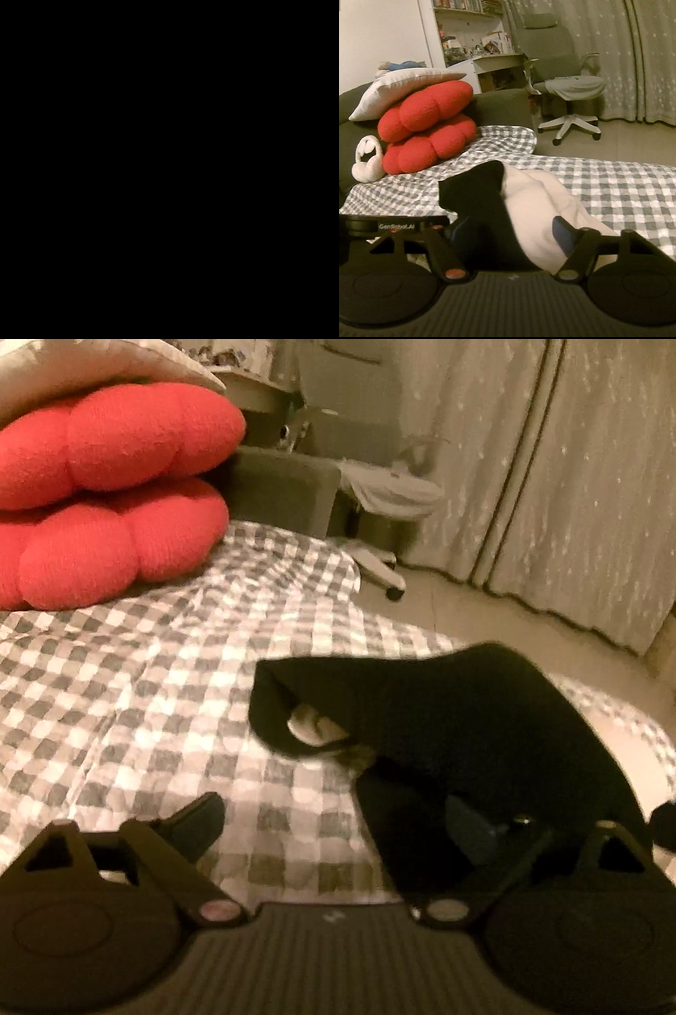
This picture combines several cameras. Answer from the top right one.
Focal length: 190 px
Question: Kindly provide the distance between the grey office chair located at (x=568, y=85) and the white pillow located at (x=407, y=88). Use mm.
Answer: Approximately 957 mm

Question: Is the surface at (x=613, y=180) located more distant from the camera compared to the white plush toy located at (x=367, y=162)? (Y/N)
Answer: N

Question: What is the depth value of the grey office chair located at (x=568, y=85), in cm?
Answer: Approximately 109.9 cm

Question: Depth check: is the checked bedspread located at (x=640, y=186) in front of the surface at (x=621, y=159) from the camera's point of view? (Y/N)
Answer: Y

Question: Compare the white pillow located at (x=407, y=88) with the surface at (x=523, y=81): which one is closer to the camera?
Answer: The white pillow located at (x=407, y=88)

